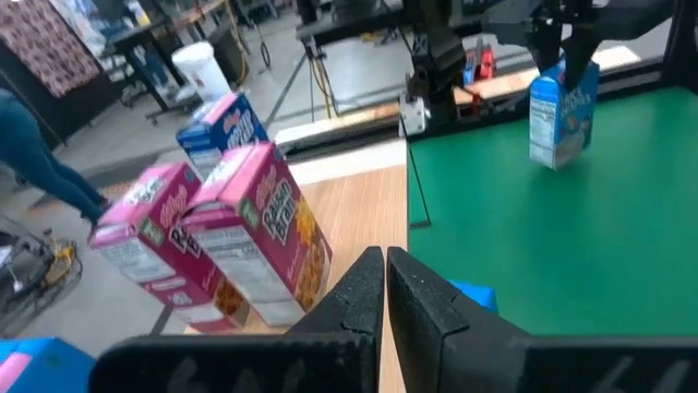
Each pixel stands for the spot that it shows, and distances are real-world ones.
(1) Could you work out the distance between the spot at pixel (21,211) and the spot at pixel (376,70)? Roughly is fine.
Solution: 3.7 m
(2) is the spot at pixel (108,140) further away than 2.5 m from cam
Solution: yes
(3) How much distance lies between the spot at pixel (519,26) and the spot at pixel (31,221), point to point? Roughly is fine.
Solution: 4.2 m
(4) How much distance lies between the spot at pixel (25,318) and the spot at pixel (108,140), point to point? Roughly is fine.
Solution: 2.6 m
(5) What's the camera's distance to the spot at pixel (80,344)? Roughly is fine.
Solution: 1.8 m
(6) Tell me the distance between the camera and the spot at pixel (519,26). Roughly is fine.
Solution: 0.4 m
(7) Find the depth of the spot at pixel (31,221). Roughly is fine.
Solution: 3.2 m
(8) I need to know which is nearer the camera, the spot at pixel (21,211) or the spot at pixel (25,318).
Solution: the spot at pixel (25,318)
